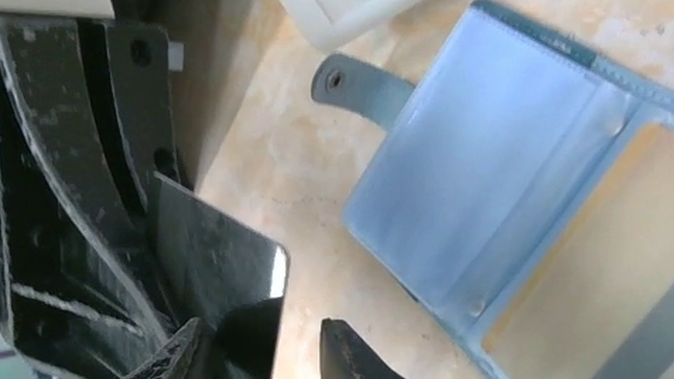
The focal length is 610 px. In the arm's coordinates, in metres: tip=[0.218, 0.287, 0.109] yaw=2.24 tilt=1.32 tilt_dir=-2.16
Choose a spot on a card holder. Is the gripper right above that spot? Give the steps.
Card holder: at (630, 249)
Where the gripper would land: (268, 330)
Gap right in the image ≈ 0.055 m
Gap up in the image ≈ 0.025 m
Image right, in the arm's axes = (cos(yaw), sin(yaw)) = (cos(2.24), sin(2.24)) = (-0.620, 0.784)
Image up, in the arm's axes = (-sin(yaw), cos(yaw)) = (-0.784, -0.620)
Move = gap right × image right + gap up × image up = 0.055 × (-0.620, 0.784) + 0.025 × (-0.784, -0.620) = (-0.054, 0.028) m
Goal = tip + move = (0.218, 0.287) + (-0.054, 0.028) = (0.164, 0.315) m
Length of the move = √((-0.054)² + 0.028²) = 0.061 m
Lined up (within 0.02 m)? 0.061 ≥ 0.02, so no
